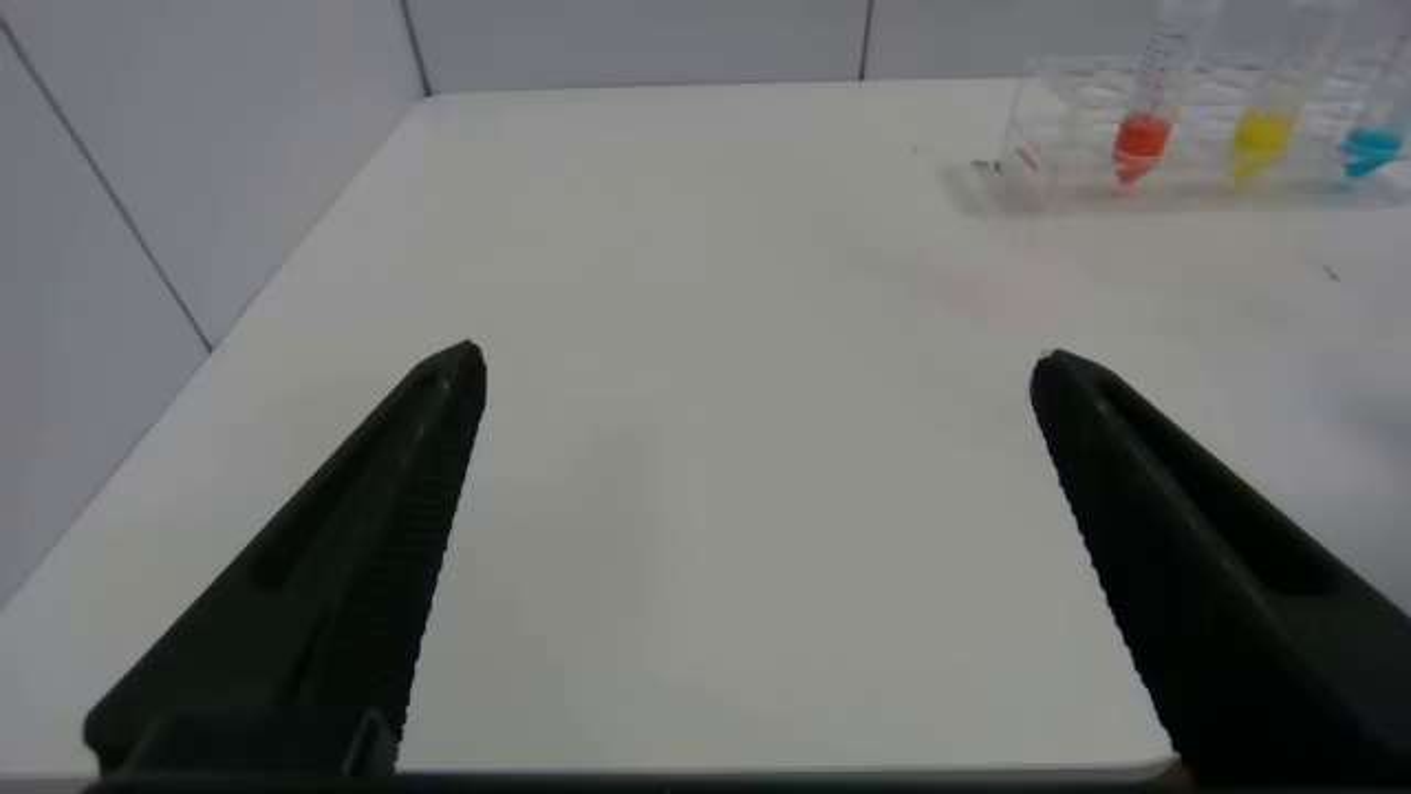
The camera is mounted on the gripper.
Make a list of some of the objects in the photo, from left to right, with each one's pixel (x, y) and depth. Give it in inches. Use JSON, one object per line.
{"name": "tube with red liquid", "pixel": [1178, 38], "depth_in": 16.5}
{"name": "clear plastic tube rack", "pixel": [1180, 120], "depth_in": 17.7}

